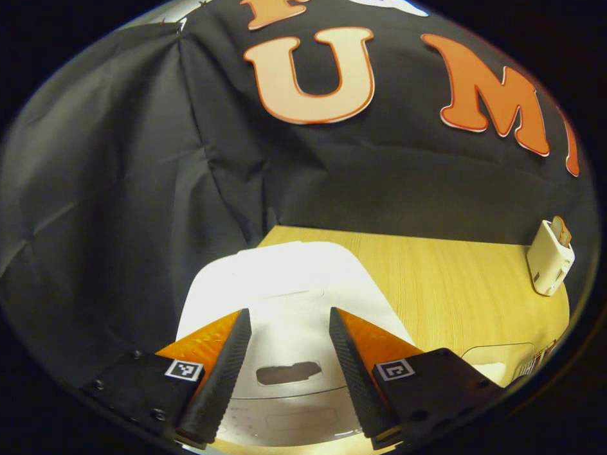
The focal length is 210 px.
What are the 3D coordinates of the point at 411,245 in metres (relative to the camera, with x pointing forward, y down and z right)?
(0.391, 0.041, 0.230)

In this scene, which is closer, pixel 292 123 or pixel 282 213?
pixel 292 123

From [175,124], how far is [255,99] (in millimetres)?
242

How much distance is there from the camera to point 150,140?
36.5cm

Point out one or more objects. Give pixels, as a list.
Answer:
- toaster (549, 257)
- cooker (289, 304)
- button (289, 373)

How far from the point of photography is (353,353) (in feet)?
0.292

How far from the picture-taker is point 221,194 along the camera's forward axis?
0.532 metres

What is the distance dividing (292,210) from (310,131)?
0.226m

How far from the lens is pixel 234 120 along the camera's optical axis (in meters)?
0.414

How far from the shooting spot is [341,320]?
0.134 m

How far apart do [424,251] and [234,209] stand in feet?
1.613

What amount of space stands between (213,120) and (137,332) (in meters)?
0.683

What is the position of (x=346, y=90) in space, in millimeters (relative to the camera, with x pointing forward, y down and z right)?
(268, -260, 77)

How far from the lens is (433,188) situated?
1.041 feet

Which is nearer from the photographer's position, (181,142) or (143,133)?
(143,133)

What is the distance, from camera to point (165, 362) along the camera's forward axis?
6.0 cm

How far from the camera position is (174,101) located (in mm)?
386

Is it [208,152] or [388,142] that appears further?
[208,152]
